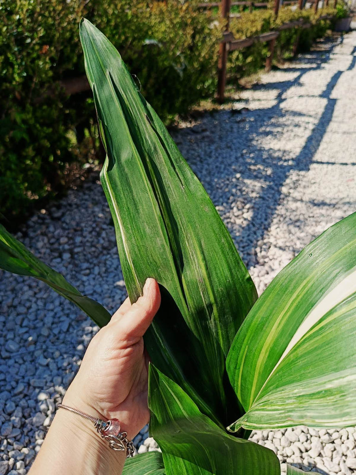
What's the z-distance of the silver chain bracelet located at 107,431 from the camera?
approx. 41.7 centimeters
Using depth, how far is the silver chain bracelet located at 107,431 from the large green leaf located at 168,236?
approx. 16.1 centimeters
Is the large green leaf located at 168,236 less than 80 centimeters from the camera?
yep
